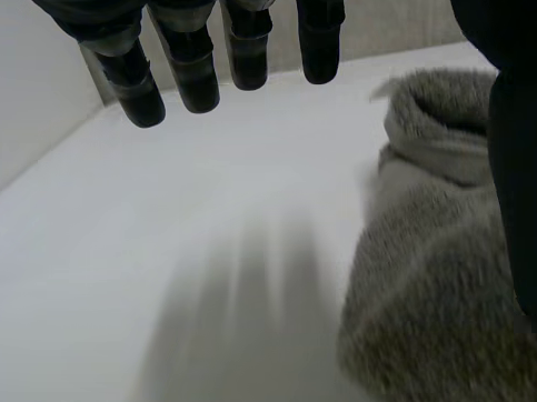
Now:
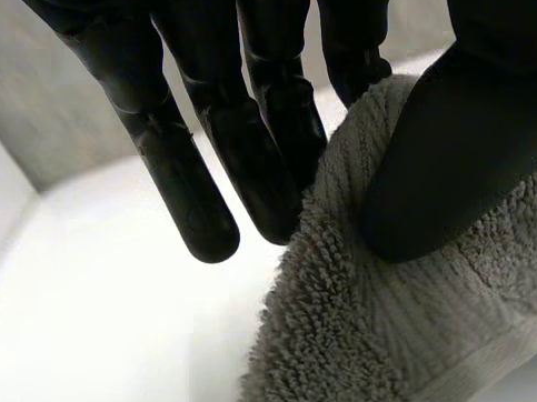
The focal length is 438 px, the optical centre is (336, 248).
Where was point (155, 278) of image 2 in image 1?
[183, 172]
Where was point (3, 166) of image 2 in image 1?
[79, 71]
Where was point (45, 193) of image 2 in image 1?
[107, 105]
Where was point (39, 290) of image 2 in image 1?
[85, 169]
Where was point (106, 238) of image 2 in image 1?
[151, 140]
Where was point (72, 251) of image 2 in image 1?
[120, 146]
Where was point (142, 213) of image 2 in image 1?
[187, 127]
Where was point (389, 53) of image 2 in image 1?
[448, 32]
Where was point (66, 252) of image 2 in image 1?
[114, 146]
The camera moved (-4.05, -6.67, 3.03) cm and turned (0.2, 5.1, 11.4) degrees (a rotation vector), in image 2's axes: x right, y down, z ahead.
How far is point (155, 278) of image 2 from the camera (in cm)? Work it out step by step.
Match in image 1: (183, 172)
Lens distortion: small
With the camera's turn undone = (183, 172) rotated by (-0.2, -5.1, -11.4) degrees = (126, 208)
Disparity in y = 208 - 278 = -70 px
Pixels from centre = 208 - 248 = -40 px
Depth = (focal length · move down - pixels from centre · move ahead) / disparity = (438 · (-6.67) - (-40) · 3.03) / (-70) = (-2921.46 - (-121.2)) / (-70) = -2800.26 / (-70) = 40.0 cm
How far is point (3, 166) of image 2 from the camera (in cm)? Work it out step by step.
Match in image 1: (79, 71)
Lens distortion: small
With the camera's turn undone = (79, 71) rotated by (-0.2, -5.1, -11.4) degrees = (-8, 123)
Disparity in y = 123 - 166 = -43 px
Pixels from centre = 123 - 248 = -125 px
Depth = (focal length · move down - pixels from centre · move ahead) / disparity = (438 · (-6.67) - (-125) · 3.03) / (-43) = (-2921.46 - (-378.75)) / (-43) = -2542.71 / (-43) = 59.1 cm
